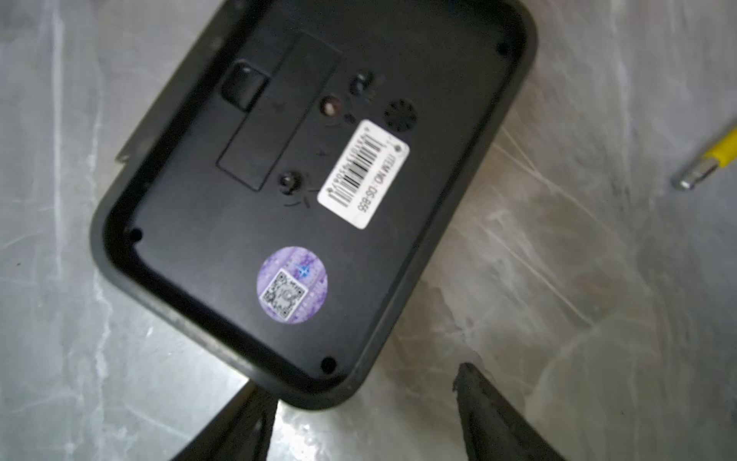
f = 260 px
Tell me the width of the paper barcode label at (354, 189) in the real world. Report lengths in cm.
The paper barcode label at (354, 189): about 2.0 centimeters.
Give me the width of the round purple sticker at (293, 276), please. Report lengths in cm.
Looks like 2.4 centimeters.
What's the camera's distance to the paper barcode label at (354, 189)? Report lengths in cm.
Looks like 9.2 centimeters.
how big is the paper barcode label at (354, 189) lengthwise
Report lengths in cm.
close to 3.4 centimeters
